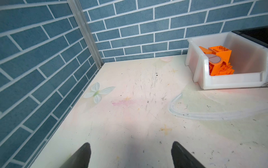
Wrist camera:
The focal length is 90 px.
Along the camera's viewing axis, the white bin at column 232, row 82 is 21.6 cm out.
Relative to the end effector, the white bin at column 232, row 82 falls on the right.
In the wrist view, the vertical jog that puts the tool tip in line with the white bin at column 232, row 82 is 0.4 cm up.
